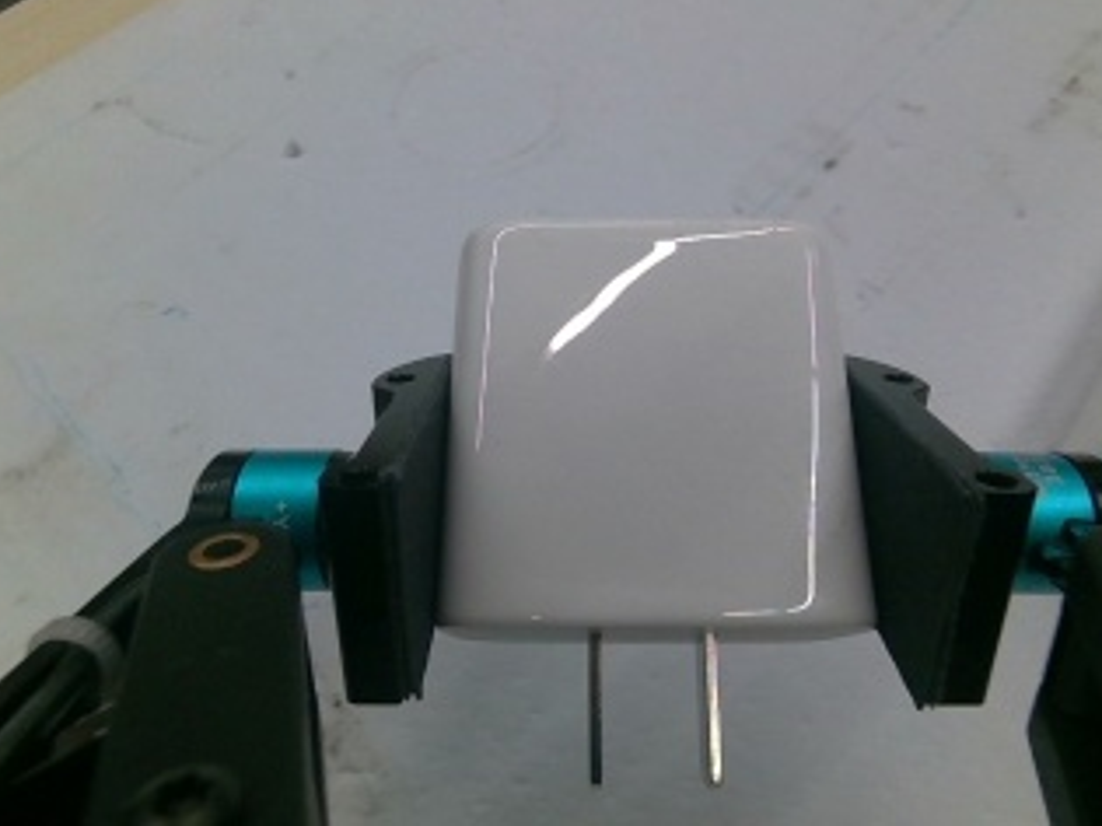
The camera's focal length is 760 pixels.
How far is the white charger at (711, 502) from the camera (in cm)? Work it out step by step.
Physical span ~ 4.8 cm
Edges: (449, 502), (858, 502)
Span in pixels = 858 - 449 = 409 px
Distance from the camera = focal length * physical span / span in pixels = 760 * 4.8 / 409 = 8.9 cm
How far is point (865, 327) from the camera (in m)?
0.18
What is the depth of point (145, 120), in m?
0.23
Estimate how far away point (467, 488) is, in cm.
9.1
